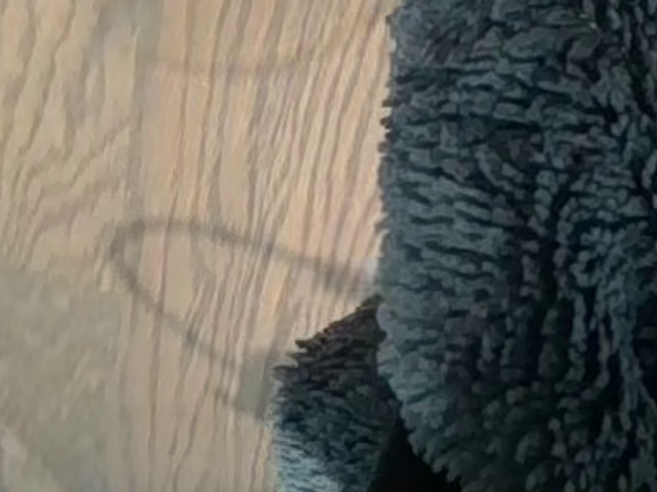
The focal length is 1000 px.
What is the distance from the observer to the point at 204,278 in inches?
17.53

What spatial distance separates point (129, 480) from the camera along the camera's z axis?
61.6 centimetres

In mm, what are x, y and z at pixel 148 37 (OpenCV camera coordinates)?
(-59, -70, 346)

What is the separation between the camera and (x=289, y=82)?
343mm

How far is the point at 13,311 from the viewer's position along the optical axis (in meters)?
0.509

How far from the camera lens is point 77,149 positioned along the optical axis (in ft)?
1.319

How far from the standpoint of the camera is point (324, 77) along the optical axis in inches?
13.28

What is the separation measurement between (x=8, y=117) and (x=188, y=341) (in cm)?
14.1

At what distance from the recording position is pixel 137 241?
1.439ft

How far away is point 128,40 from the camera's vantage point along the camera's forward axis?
1.145 ft

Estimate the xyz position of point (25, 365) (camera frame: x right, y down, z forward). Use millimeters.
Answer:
(-150, 60, 546)

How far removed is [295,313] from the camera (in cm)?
44.8

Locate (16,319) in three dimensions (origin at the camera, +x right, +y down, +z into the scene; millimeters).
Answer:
(-146, 34, 513)
